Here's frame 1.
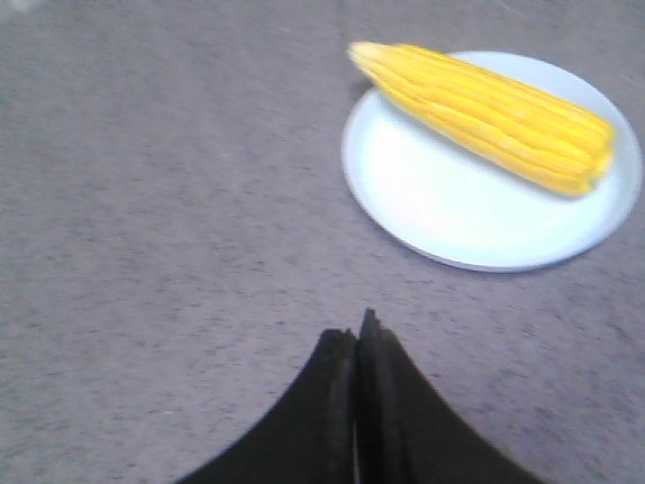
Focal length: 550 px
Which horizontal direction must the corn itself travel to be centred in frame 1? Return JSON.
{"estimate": "left"}

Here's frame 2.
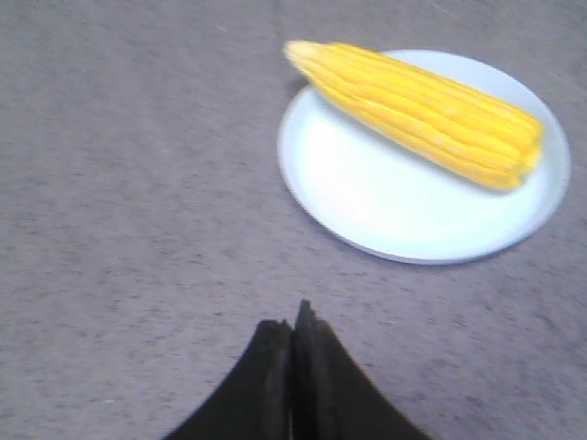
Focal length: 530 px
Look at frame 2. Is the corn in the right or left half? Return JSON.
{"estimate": "right"}

